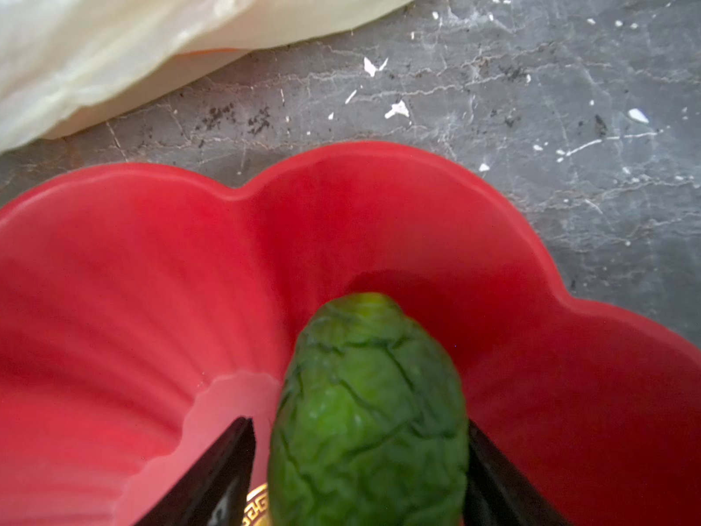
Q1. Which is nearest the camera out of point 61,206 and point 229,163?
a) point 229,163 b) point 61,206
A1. b

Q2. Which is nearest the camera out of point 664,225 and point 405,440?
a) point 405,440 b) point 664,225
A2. a

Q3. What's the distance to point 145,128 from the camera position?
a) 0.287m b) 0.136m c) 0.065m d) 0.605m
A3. b

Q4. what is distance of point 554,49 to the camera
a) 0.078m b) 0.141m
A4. b

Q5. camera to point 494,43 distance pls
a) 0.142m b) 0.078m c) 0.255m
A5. a

